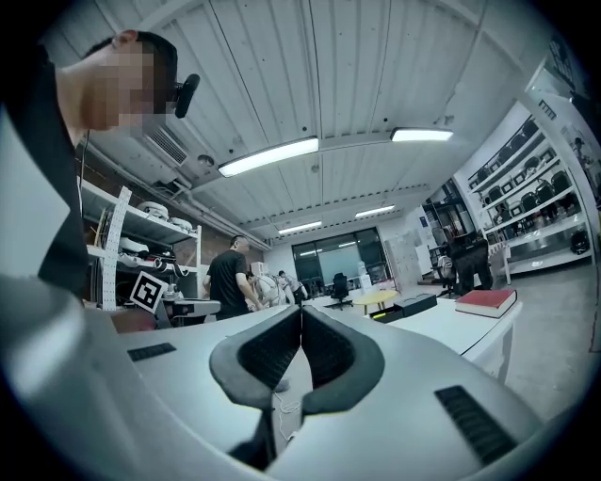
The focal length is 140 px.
The spot at pixel (227, 264) is how far from the camera?
4.3 ft
Need to know the nearer one: the box @ (414, 303) or the spot at pixel (384, 207).
the box @ (414, 303)
What distance is the spot at pixel (217, 208) from the camera at?
9.5 ft
The spot at pixel (401, 245) is how far from the camera?
14.7 ft
distance camera the spot at pixel (417, 161)
7.6 ft
